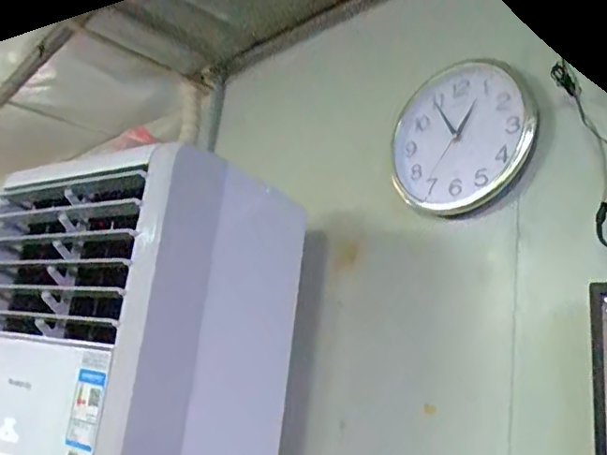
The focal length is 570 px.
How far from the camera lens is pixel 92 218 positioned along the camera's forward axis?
1016mm

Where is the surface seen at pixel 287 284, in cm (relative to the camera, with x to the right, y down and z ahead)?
(-3.4, 11.6, 116.5)

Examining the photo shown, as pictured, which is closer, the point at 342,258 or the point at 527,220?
the point at 527,220

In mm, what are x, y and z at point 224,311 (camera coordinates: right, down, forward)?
(-144, 153, 1037)

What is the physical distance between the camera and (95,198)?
100.8 centimetres

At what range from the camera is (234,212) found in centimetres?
102.3

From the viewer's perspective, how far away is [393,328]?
3.910 ft

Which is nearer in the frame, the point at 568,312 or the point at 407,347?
the point at 568,312

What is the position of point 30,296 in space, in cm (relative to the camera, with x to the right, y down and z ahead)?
(-48.4, 12.2, 101.0)

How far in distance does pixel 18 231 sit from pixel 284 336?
556 millimetres

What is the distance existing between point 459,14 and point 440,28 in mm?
50

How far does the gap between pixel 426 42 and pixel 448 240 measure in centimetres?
52.8

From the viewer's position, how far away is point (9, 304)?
3.453 feet

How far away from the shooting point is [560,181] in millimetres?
882

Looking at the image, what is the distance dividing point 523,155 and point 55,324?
837mm

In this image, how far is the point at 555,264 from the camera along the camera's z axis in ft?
2.85

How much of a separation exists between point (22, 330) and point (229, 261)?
0.40 meters

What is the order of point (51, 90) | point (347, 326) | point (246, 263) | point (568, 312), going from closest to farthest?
point (568, 312)
point (246, 263)
point (347, 326)
point (51, 90)

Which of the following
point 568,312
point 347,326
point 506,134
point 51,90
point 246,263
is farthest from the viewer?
point 51,90

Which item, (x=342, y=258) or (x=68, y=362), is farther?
(x=342, y=258)

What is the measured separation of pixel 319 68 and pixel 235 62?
218 millimetres

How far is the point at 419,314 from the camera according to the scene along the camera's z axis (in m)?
1.16

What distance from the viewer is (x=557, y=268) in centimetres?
86.5
